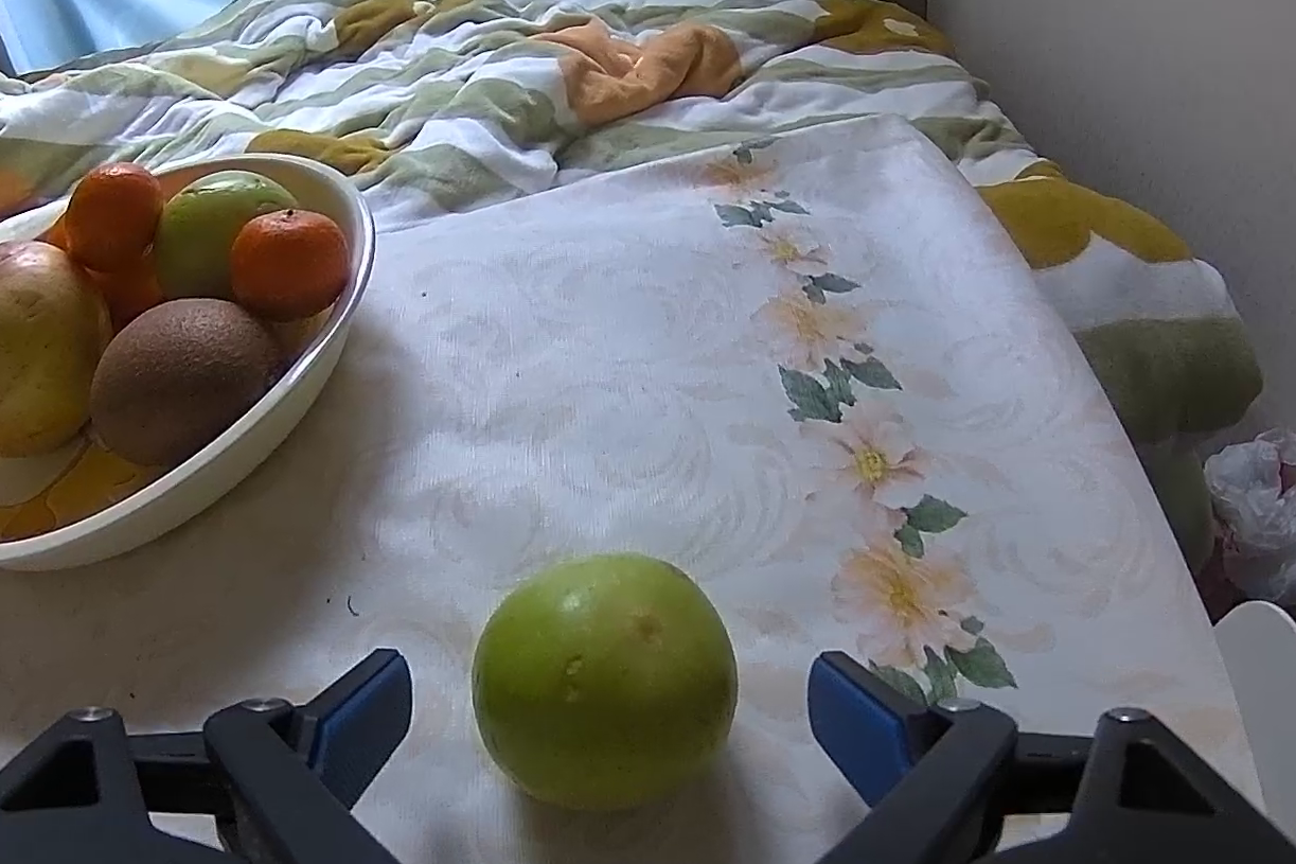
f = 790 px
- Would a 2 cm slot accommodate the green apple widthwise? (yes/no)
- No.
- Hey, which is nearer the camera, the plastic bag or the bowl?
- The bowl.
- how far the plastic bag at (1278,514) from the green apple at (607,681)
Round it.
- 65 cm.
- Depth of the green apple from the viewer? Round it.
- 13 cm.
